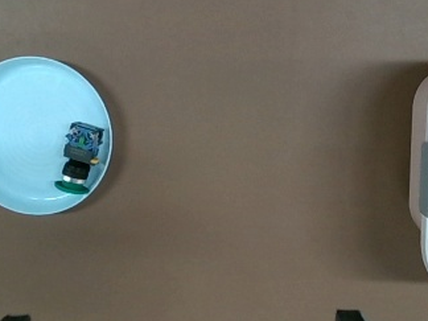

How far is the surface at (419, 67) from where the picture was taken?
562 mm
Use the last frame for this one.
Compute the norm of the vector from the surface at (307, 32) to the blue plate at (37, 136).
337 mm
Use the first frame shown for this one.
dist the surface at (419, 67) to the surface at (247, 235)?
274 mm
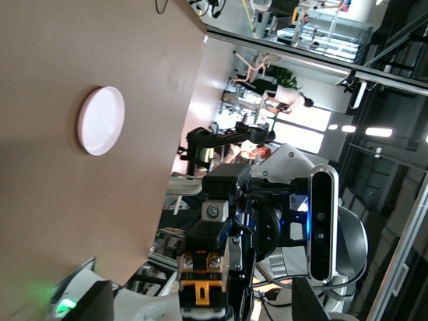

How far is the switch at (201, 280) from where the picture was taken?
228 mm
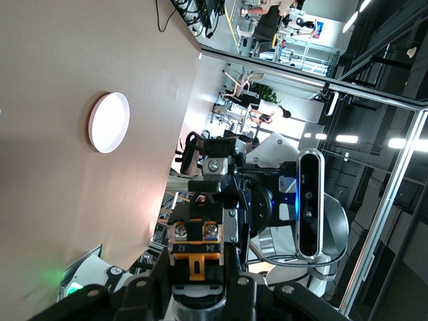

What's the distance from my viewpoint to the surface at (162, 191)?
1547 mm
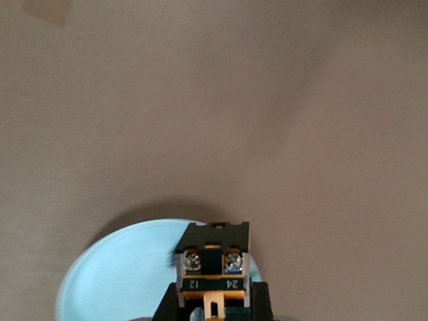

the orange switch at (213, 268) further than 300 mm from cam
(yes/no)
no
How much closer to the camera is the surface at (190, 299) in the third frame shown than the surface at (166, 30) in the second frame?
906 mm
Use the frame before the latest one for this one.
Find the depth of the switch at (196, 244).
143 mm
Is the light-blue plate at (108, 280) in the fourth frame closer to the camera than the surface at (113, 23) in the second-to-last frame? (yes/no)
yes
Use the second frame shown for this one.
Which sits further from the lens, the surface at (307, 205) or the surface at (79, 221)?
the surface at (79, 221)
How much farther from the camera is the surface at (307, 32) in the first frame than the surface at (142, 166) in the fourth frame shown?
255 mm
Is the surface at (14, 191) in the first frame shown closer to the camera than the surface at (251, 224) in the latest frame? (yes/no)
no
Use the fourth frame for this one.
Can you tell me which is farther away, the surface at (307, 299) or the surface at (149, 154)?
the surface at (307, 299)
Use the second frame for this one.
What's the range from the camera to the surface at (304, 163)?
367 mm
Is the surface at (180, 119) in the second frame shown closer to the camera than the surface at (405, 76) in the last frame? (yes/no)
no
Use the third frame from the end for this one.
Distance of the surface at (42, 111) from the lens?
623 mm
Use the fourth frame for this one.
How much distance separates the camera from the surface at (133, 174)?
309 mm
